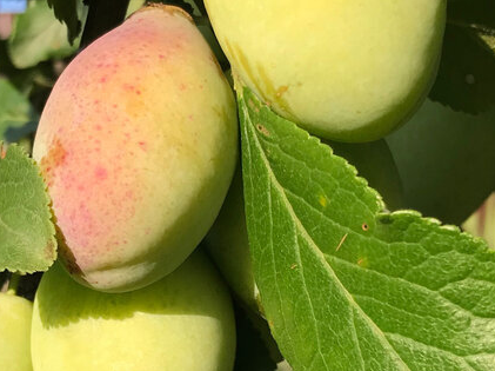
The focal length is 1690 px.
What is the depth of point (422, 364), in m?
0.23
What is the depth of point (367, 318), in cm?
23.7
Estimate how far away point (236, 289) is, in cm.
27.7
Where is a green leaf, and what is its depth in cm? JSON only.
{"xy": [394, 323], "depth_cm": 23.4}
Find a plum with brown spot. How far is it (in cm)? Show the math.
Position in the image: (138, 150)
Endpoints: (109, 289), (166, 6)
Apparent size = sqrt((166 - 109)^2 + (289 - 6)^2) = 289 px
Physical size: about 4.2 cm
Distance = focal length * physical size / apparent size = 1690 * 4.2 / 289 = 24.6 cm
